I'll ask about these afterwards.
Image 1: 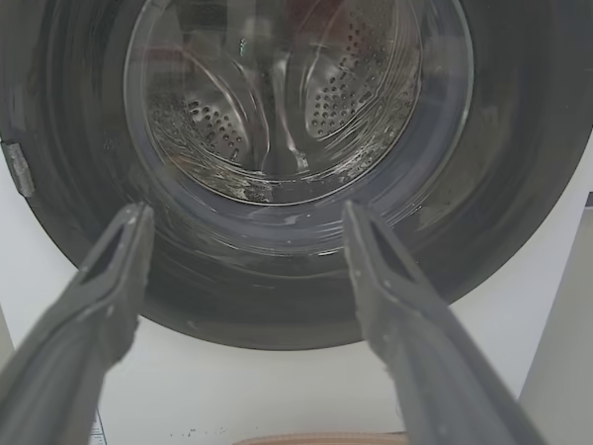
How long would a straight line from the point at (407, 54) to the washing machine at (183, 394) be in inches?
approximately 17.7 inches
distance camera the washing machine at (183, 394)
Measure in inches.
approximately 22.9 inches
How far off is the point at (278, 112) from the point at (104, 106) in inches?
approximately 6.5 inches
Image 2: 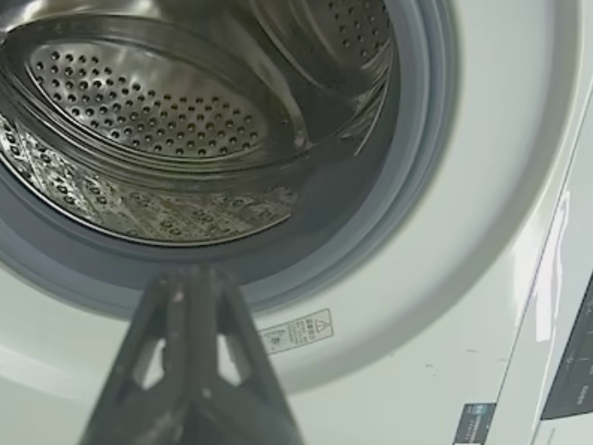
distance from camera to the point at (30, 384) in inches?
approximately 21.6 inches
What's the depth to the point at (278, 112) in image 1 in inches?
approximately 18.6 inches
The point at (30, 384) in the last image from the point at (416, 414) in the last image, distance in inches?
approximately 11.9 inches
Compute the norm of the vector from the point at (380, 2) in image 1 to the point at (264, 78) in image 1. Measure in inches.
approximately 4.8 inches
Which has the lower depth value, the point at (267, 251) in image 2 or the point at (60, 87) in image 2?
the point at (267, 251) in image 2
